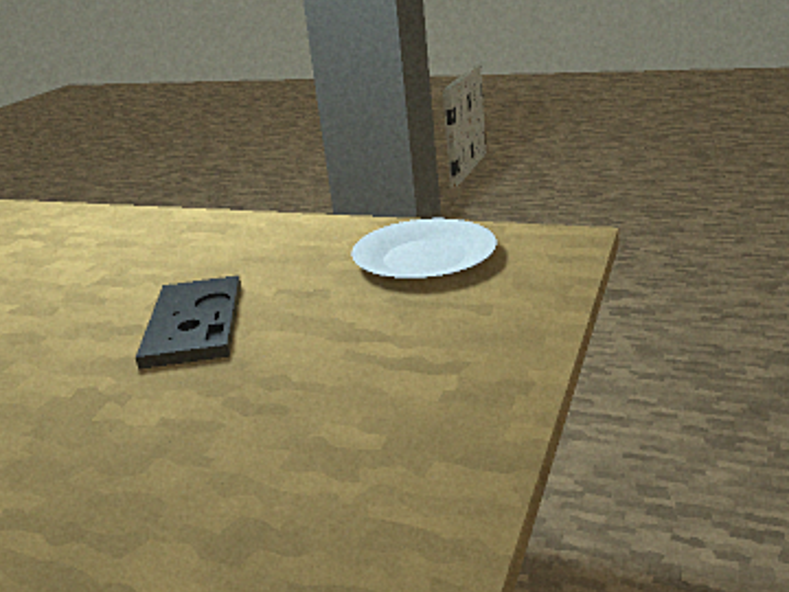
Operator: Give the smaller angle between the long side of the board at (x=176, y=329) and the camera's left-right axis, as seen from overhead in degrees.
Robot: 84
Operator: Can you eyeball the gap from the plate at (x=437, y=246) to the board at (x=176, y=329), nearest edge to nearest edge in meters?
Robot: 0.166
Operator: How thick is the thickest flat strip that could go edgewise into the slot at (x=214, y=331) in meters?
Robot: 0.021
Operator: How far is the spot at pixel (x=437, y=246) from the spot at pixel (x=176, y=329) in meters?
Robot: 0.410
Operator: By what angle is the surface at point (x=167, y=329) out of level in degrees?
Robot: 1
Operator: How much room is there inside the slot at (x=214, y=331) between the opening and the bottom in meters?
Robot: 0.011
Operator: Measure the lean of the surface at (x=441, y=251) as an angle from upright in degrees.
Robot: 89
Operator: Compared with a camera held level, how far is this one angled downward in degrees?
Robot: 27
